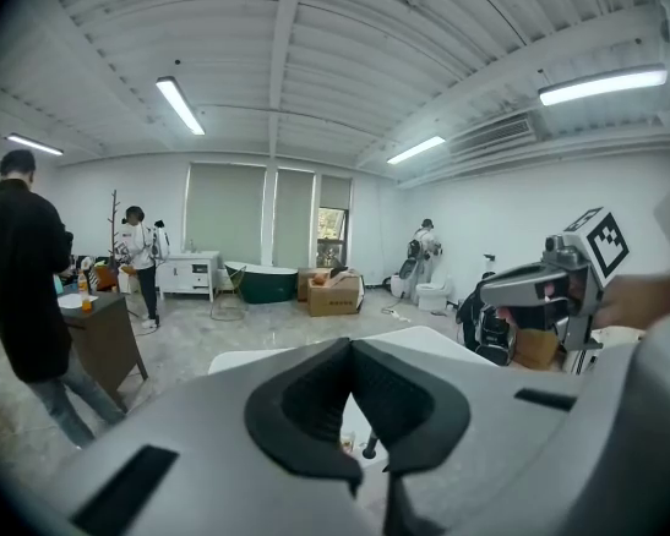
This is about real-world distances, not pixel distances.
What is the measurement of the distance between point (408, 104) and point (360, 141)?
4.307 ft

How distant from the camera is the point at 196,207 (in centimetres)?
312.5

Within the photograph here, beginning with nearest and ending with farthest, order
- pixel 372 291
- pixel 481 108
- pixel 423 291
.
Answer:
1. pixel 481 108
2. pixel 423 291
3. pixel 372 291

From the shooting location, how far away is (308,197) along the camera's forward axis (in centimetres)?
395.0

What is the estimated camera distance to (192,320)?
235.6 cm

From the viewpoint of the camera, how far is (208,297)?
3.165 meters

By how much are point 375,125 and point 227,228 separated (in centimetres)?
334.9

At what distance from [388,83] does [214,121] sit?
2585mm

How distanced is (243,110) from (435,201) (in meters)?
4.041

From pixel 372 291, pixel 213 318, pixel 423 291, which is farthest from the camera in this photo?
pixel 372 291

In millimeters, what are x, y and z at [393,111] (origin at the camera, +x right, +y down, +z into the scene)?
(772, -2125, 1922)

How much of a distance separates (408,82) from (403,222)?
3.549 metres

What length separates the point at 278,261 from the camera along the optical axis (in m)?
4.048

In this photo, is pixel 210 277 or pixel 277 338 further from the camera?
pixel 210 277

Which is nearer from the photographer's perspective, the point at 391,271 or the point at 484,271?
the point at 484,271

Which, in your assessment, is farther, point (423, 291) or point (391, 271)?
point (391, 271)

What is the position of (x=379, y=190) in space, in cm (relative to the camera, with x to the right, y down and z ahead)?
(109.7, -195.8, 428.9)

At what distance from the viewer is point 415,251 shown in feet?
12.373

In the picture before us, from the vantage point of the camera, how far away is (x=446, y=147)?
95.27 inches

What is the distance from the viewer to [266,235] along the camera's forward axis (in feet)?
12.422

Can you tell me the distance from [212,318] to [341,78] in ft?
11.630

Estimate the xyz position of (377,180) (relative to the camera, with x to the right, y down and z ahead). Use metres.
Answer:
(1.061, -2.203, 4.229)

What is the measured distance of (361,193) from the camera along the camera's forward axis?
4.193 m
